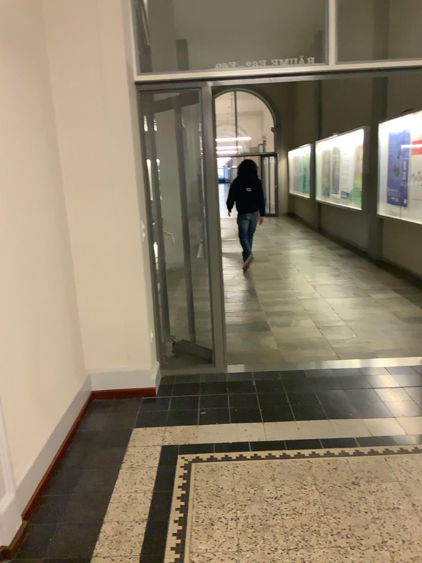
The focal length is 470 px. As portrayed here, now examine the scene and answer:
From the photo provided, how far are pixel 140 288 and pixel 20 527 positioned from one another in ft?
5.28

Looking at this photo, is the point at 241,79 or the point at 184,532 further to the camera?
the point at 241,79

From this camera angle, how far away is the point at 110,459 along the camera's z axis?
8.41 ft

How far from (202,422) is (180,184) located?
164 centimetres

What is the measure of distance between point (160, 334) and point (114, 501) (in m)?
1.54

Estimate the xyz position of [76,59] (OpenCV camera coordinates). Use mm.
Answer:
(-825, -1337, 2893)

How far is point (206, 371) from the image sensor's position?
3.64 meters

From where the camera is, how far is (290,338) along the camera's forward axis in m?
4.27

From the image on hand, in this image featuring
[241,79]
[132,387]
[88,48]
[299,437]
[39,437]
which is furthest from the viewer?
[132,387]

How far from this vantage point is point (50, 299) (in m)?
2.72

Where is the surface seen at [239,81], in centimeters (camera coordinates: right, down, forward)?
(20, -131, 315)

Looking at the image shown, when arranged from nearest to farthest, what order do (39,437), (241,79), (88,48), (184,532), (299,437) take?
(184,532), (39,437), (299,437), (88,48), (241,79)

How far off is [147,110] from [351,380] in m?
2.41

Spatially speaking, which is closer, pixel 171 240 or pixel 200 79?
pixel 200 79

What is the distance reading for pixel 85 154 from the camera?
3.02 metres

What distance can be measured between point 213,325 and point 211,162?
1218 millimetres

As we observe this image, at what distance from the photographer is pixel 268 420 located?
2900 millimetres

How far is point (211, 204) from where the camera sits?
337cm

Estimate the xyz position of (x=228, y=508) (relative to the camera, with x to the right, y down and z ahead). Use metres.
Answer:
(0.09, 1.07, 2.15)

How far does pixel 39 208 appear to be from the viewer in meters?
2.61

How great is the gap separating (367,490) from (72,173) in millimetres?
2494

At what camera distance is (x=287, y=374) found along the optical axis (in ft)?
11.6

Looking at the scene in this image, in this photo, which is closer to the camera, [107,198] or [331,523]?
[331,523]
